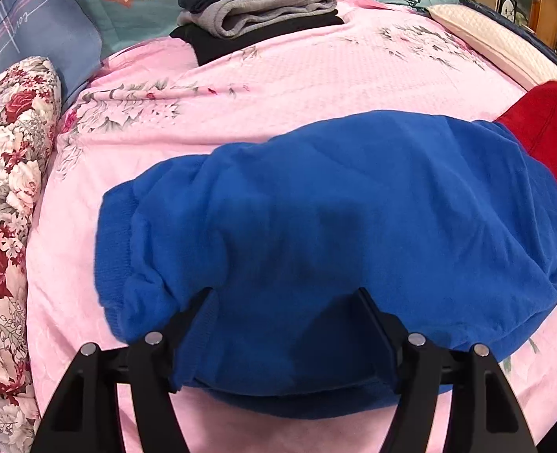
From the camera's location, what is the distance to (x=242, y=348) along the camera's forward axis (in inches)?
4.04

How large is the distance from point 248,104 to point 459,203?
21.3 cm

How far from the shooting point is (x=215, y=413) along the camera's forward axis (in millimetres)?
104

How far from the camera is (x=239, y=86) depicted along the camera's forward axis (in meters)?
0.240

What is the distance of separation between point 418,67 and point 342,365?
393 millimetres

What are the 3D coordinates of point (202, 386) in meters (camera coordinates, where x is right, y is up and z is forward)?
(-0.041, -0.084, 0.102)

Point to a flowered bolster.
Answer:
[4,198]

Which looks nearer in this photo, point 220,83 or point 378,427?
point 378,427

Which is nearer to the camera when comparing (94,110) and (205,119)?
(205,119)

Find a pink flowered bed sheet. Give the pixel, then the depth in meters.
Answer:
(283,89), 0.237 meters

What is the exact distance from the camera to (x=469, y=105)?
0.222 m

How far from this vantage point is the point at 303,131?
0.464 feet

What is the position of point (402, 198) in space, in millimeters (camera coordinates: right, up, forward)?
(68, 16, 120)

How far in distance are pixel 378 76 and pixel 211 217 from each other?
11.00 inches

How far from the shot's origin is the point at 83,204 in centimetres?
19.3

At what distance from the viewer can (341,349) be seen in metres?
0.099

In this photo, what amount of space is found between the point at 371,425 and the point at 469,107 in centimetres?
36.3

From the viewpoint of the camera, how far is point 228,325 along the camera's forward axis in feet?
0.349
